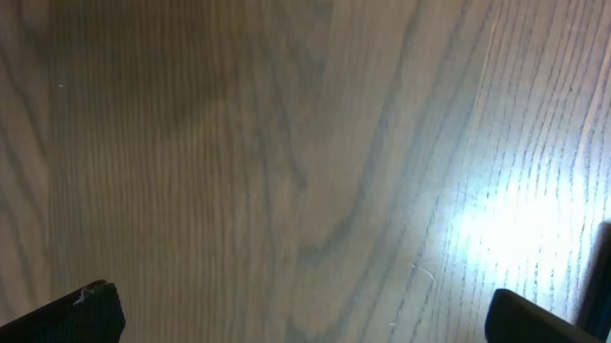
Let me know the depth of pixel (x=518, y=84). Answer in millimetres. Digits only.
237
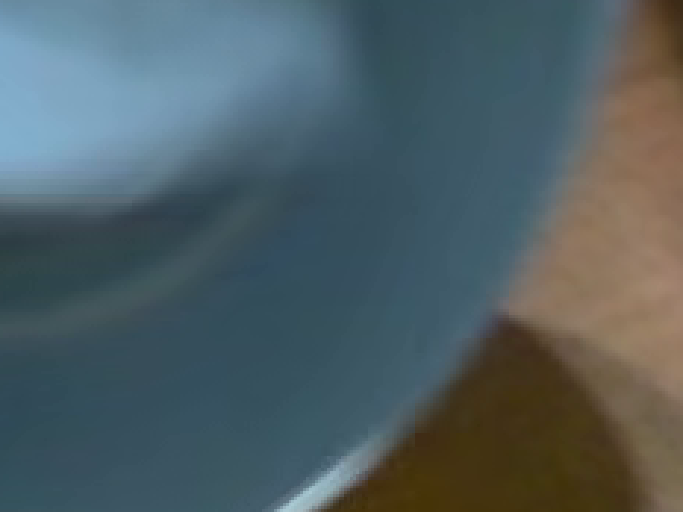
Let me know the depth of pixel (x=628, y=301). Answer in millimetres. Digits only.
174
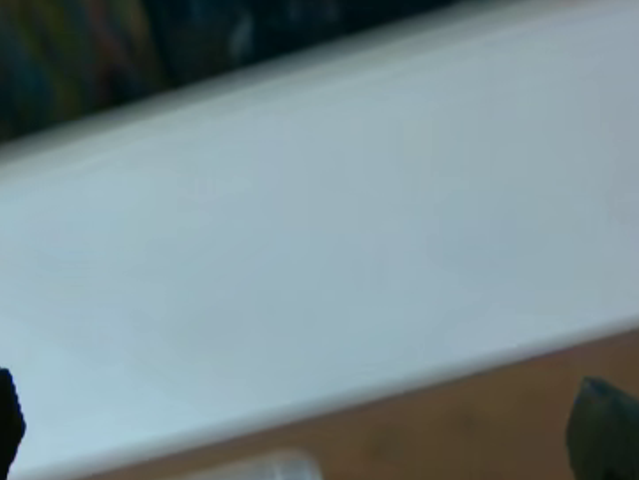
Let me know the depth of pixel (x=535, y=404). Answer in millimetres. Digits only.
587
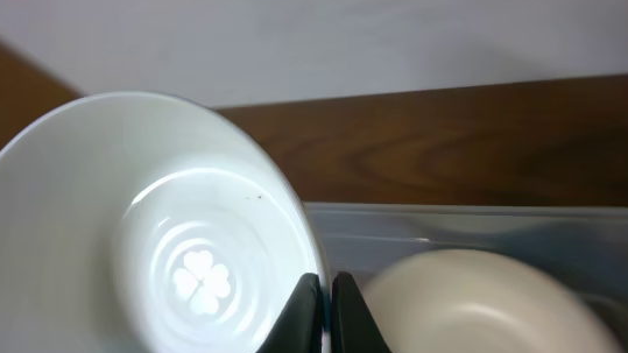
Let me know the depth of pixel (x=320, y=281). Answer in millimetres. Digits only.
87
